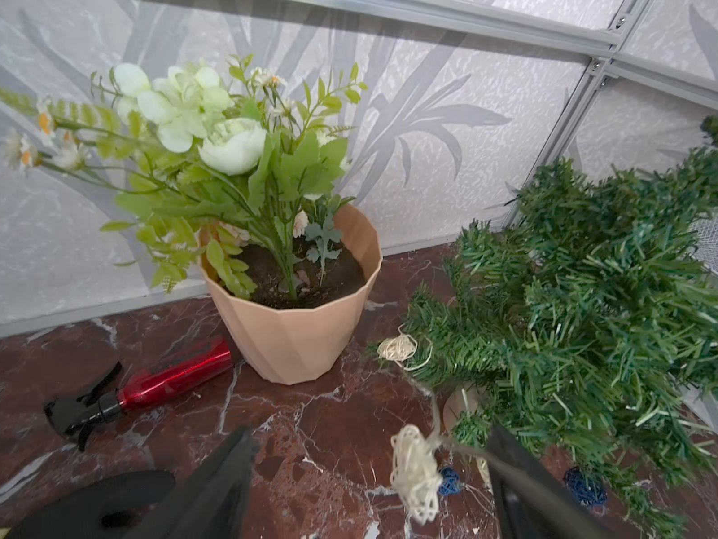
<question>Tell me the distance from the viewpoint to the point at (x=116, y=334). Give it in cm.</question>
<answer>43.0</answer>
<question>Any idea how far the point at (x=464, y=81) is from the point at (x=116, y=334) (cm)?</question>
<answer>63.7</answer>
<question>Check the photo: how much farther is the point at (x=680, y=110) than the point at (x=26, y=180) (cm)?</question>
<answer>14.3</answer>
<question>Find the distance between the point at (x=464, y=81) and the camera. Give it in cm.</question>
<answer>49.5</answer>
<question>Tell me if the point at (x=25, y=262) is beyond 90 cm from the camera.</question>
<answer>No</answer>
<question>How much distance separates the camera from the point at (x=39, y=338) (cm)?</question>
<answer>41.1</answer>
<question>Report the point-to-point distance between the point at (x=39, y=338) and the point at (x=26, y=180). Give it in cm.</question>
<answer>19.5</answer>
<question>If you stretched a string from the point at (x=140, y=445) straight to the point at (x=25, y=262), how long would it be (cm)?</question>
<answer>26.9</answer>
